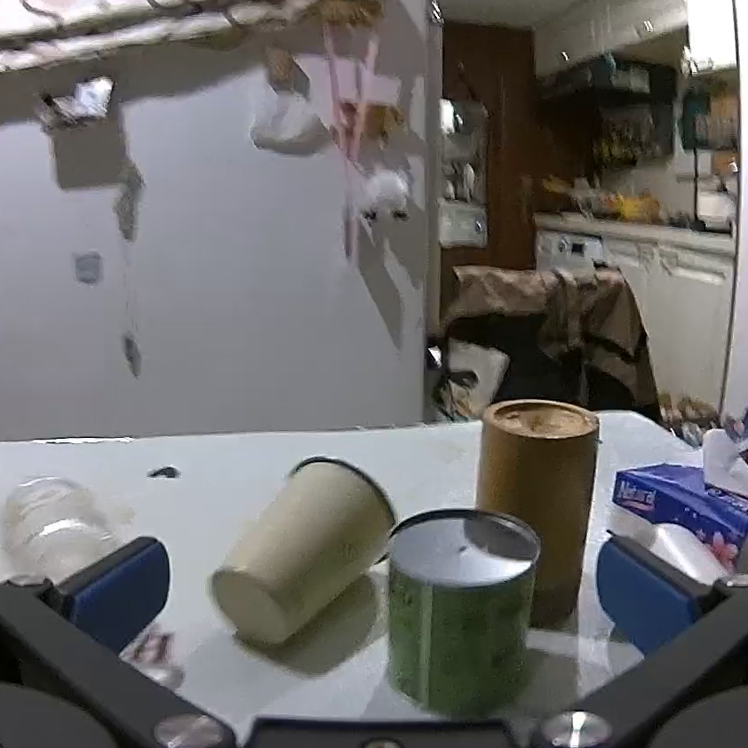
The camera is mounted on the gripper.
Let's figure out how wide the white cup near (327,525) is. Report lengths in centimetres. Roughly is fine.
6
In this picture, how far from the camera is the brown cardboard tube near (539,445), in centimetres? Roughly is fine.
34
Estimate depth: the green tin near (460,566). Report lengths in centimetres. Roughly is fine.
29
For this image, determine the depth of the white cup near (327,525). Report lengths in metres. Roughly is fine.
0.36
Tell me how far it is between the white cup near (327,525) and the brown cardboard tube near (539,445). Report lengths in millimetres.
125
